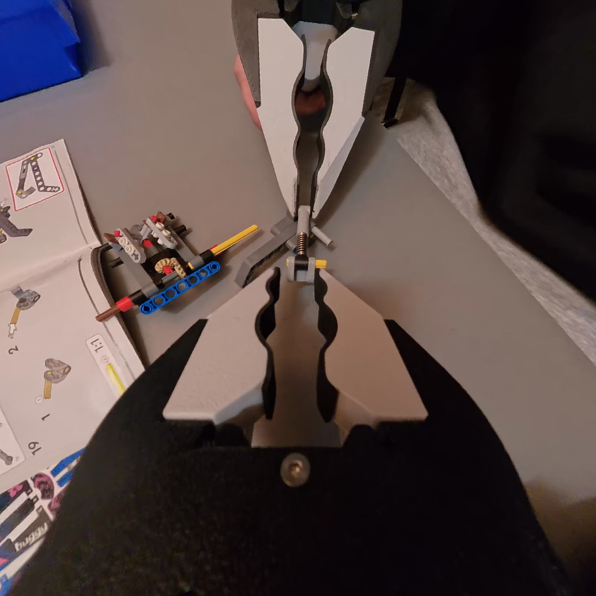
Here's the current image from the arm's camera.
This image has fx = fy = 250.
Please tell me the depth of the point at [316, 177] as seen from the camera. (in millimetres)
158
Please tell me the depth of the point at [488, 328] as seen from the camera. (in millimetres)
167
Please tell me the depth of the point at [256, 244] as seen from the camera. (in millimetres)
194
Please tell me the depth of the point at [226, 100] as seen from the camera. (in millimetres)
249
Please tell me the depth of the point at [443, 12] as seen from the camera. (in millimetres)
211
Please tell me the depth of the point at [254, 199] as seen from the camera. (in millimetres)
208
